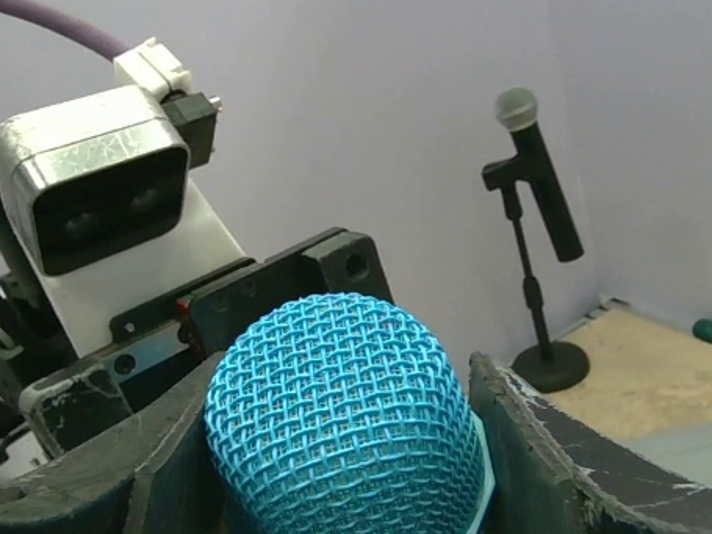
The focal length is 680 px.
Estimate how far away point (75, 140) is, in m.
0.172
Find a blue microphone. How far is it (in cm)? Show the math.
Pixel: (345, 434)
Opposite edges: (227, 513), (485, 447)
Size in the image = √((485 - 227)² + (513 - 447)²) = 266 px
Real size ≈ 4.4 cm
Depth = focal length × real size / size in the image = 680 × 4.4 / 266 = 11.2 cm
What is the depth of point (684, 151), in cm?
85.3
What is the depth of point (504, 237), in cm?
102.5
